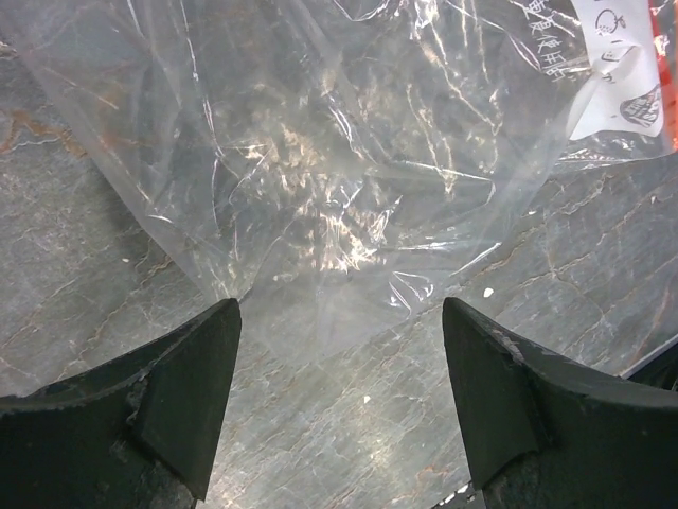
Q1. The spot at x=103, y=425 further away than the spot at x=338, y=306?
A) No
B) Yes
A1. A

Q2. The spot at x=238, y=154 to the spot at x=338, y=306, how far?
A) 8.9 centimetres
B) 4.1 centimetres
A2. A

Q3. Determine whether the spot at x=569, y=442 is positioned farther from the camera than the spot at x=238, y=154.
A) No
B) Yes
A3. A

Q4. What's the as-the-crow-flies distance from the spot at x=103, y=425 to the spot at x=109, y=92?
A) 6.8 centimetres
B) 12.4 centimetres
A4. B

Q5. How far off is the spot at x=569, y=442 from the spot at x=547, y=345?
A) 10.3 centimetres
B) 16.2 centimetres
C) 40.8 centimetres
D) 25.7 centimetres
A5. D

